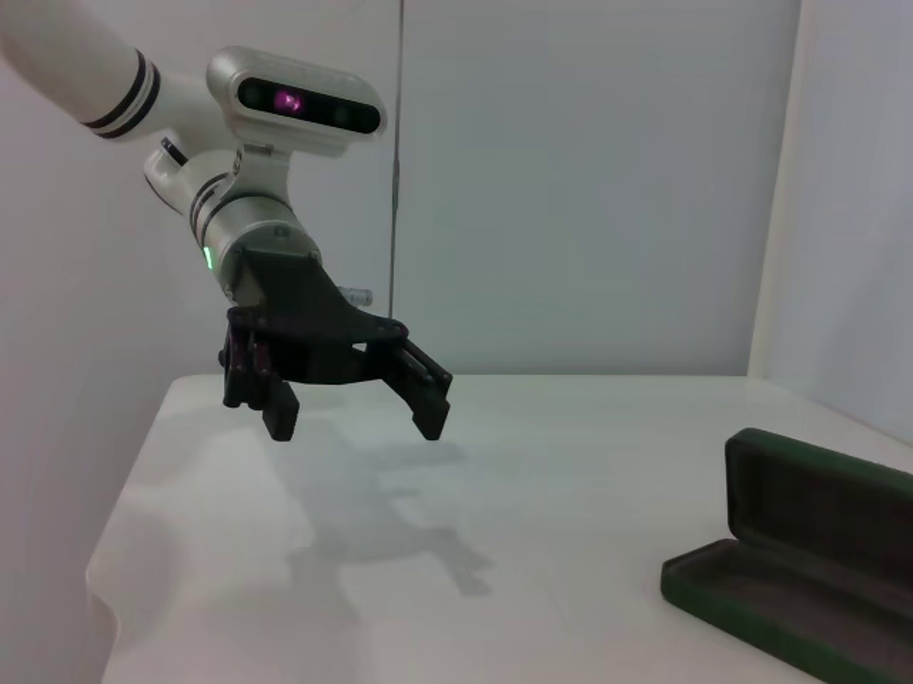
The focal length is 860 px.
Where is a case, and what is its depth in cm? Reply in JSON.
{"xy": [813, 584], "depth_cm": 44.2}
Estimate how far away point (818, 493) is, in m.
0.437
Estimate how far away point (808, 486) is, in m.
0.440
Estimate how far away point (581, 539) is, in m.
0.512
